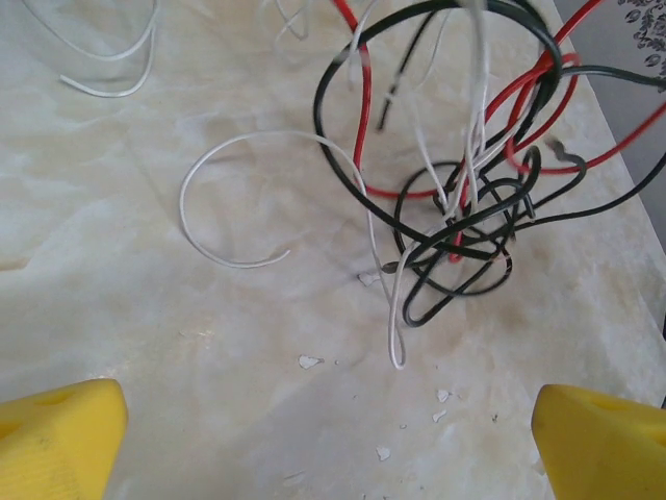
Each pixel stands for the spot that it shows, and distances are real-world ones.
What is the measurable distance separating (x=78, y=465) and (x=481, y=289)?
0.22 metres

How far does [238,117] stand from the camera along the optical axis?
0.595 feet

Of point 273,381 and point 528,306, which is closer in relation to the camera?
point 273,381

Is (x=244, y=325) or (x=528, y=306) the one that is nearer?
(x=244, y=325)

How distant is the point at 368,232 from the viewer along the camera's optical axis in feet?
0.68

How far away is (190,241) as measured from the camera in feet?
0.51

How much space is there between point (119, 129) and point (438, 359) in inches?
7.08

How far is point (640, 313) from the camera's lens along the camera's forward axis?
0.38 metres

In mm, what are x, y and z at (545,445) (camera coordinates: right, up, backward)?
(49, -42, -90)

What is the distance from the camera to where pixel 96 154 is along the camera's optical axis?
0.469ft

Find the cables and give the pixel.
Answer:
(458,219)

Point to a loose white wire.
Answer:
(182, 201)

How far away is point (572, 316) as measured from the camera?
1.006ft

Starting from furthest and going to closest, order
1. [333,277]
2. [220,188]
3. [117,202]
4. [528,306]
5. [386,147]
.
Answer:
[528,306] → [386,147] → [333,277] → [220,188] → [117,202]

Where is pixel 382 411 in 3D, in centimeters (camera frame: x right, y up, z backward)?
(2.5, -7.2, -18.4)

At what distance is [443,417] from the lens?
0.20m

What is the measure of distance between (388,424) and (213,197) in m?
0.12

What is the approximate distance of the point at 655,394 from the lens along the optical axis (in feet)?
1.16

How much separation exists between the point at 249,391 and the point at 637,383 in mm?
347
